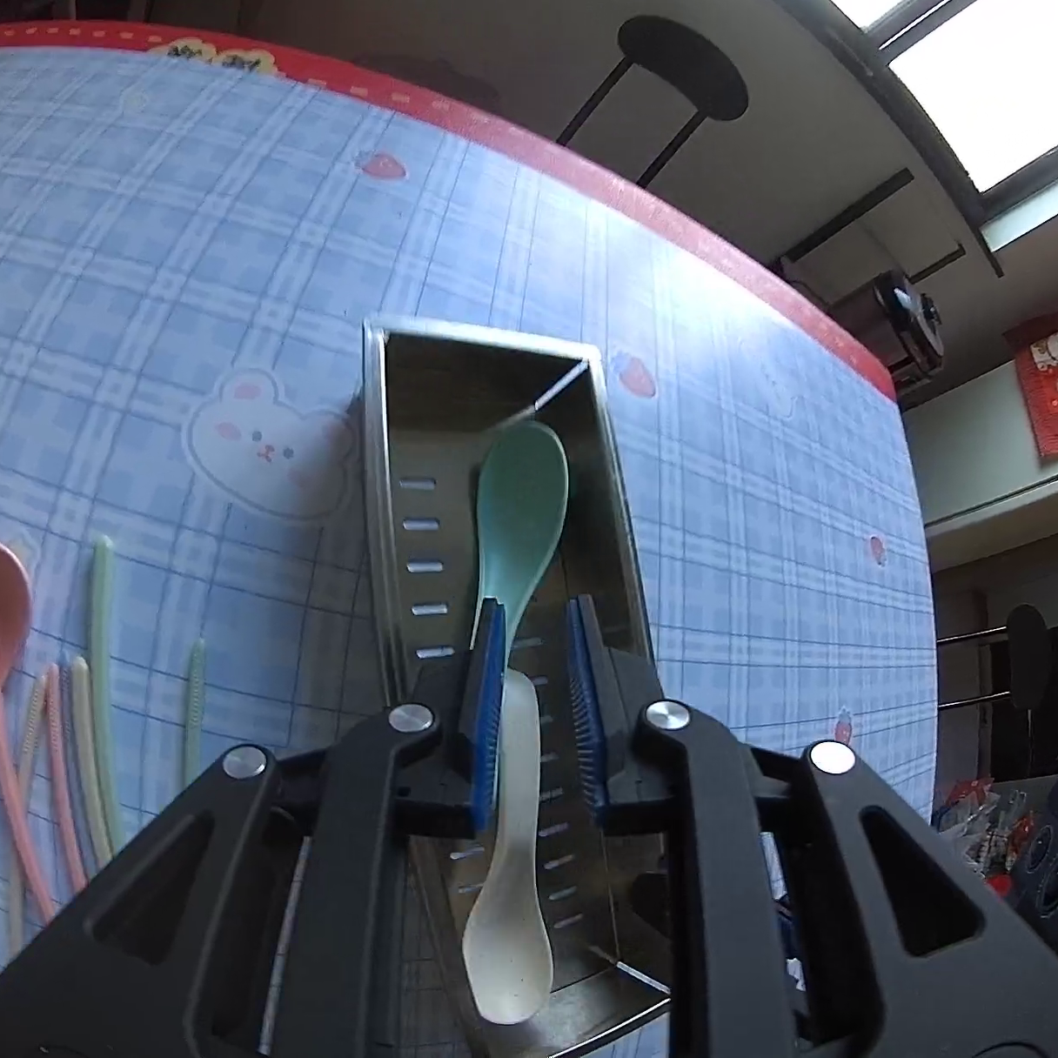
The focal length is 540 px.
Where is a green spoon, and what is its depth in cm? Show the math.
Location: (523, 500)
Opposite edges: (477, 529), (561, 535)
Apparent size = √((561 - 477)² + (535 - 529)²) = 84 px
True size ≈ 3.2 cm
Depth = focal length · true size / apparent size = 540 · 3.2 / 84 = 20.6 cm
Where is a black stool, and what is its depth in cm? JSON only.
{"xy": [686, 62], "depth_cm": 63.8}
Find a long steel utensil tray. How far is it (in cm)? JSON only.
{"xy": [384, 484], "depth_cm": 15.4}
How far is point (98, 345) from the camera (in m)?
0.150
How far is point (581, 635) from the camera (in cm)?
10.5
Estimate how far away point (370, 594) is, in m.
0.181
